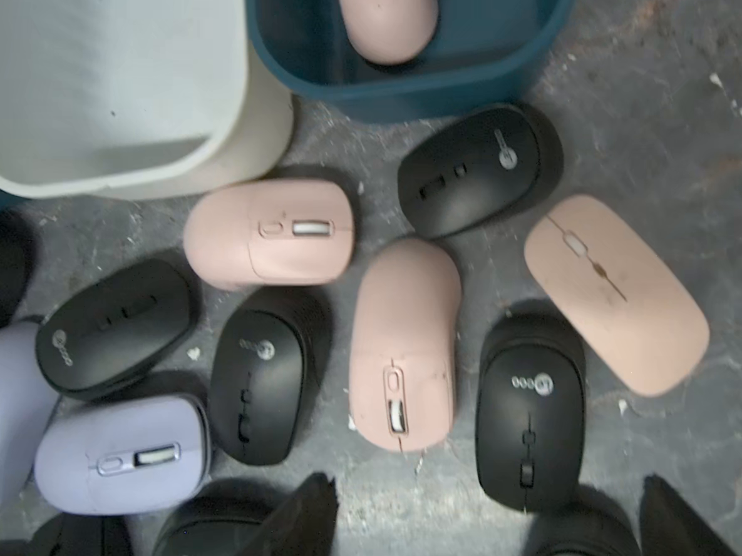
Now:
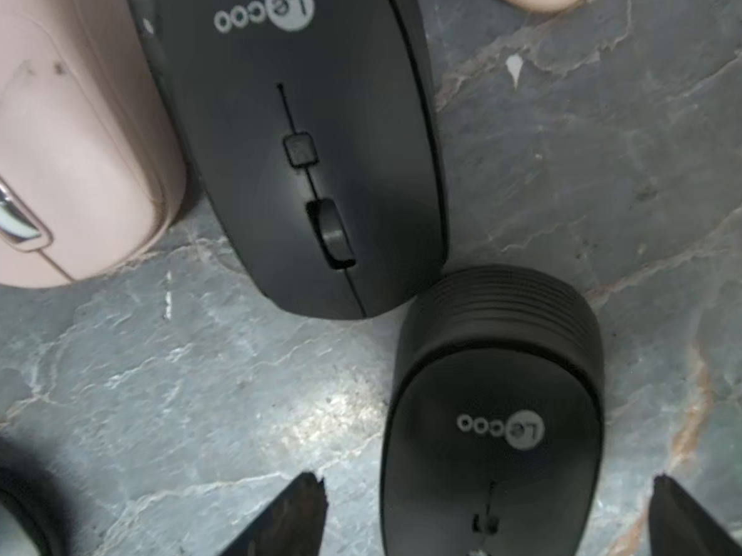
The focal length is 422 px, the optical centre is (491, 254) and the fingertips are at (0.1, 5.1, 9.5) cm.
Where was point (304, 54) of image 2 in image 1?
[542, 404]
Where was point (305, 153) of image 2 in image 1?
[530, 439]
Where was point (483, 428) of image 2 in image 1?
out of view
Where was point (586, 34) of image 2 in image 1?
[660, 402]
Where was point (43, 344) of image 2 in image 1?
[352, 463]
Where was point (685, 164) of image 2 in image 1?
[701, 482]
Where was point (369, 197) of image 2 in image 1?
[549, 463]
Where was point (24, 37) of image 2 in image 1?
[437, 364]
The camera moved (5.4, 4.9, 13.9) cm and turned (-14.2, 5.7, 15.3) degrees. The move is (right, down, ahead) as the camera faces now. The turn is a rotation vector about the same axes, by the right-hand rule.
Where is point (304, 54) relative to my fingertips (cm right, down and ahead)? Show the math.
Same point in image 1: (542, 404)
Lens distortion: small, but non-square pixels can throw off triangulation
Depth ≈ 8.8 cm
Right of the camera ≈ -3.9 cm
Down from the camera ≈ -3.9 cm
Offset = (right, down, depth) - fingertips = (-3.9, -3.9, 8.8) - (0.1, 5.1, 9.5) = (-4.0, -9.0, -0.7) cm
If I closed now, would that point be between the fingertips? no
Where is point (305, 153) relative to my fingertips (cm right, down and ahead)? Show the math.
Same point in image 1: (530, 439)
Lens distortion: small
With the camera's turn undone = (530, 439) rotated by (14.2, -5.7, -15.3) degrees = (517, 315)
Parallax in x = 517 - 305 = 212 px
Pixels from centre = 517 - 491 = 26 px
Depth = (focal length · move right - pixels from centre · move ahead) / parallax = (422 · 5.4 - 26 · 13.9) / 212 = (2278.8 - 361.4) / 212 = 1917.4 / 212 = 9.0 cm
Right of the camera ≈ -4.0 cm
Down from the camera ≈ -2.0 cm
Offset = (right, down, depth) - fingertips = (-4.0, -2.0, 9.0) - (0.1, 5.1, 9.5) = (-4.1, -7.1, -0.5) cm
If I closed now, would that point be between the fingertips? no
